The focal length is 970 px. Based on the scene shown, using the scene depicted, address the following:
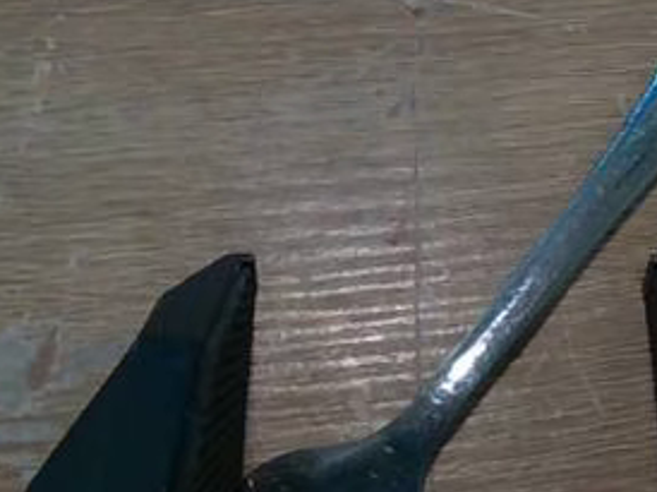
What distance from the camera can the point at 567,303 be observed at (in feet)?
0.363

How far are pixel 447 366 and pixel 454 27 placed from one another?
4.4 cm

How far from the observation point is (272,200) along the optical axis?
11.7cm

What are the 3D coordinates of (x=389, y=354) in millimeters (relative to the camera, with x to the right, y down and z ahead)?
(7, 12, 109)

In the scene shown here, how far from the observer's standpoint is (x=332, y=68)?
0.122 m

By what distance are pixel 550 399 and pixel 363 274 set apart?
0.081ft

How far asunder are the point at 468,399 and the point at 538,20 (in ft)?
0.164

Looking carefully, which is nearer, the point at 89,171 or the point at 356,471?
the point at 356,471

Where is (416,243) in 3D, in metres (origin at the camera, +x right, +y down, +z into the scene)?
(0.010, 0.000, 0.114)

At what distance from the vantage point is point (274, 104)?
0.397ft

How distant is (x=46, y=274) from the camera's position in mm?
115

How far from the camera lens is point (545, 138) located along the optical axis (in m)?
0.117

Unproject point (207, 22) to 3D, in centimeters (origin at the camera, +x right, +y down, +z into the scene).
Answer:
(-1.6, -2.9, 12.6)

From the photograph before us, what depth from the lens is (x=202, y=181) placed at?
11.8cm

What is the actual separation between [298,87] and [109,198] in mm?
27

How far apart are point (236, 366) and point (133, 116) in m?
0.046

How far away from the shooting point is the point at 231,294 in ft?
0.296

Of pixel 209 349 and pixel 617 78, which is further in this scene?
pixel 617 78

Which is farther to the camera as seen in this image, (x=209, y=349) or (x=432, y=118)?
(x=432, y=118)

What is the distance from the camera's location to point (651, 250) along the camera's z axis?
110 millimetres

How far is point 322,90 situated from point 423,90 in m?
0.013
